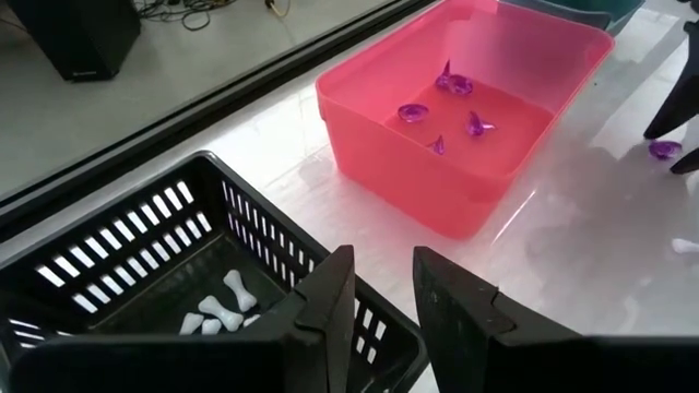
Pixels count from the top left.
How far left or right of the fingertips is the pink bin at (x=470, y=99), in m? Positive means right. +0.09
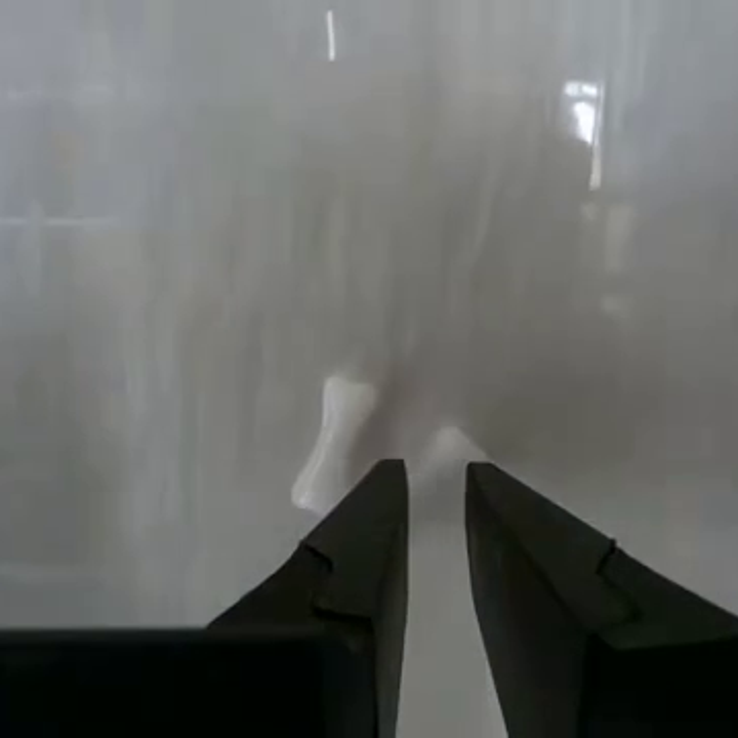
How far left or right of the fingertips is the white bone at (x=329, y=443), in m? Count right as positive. -0.02
